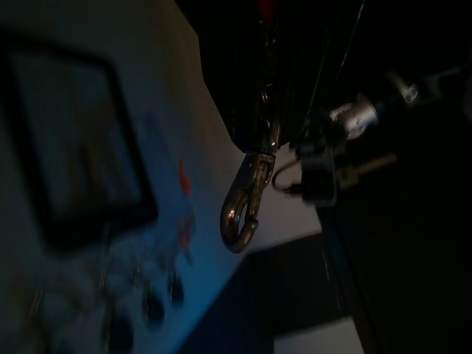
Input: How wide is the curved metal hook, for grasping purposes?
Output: 1.1 cm.
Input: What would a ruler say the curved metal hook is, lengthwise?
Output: 3.2 cm.
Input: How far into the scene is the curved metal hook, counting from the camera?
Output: 9.6 cm.
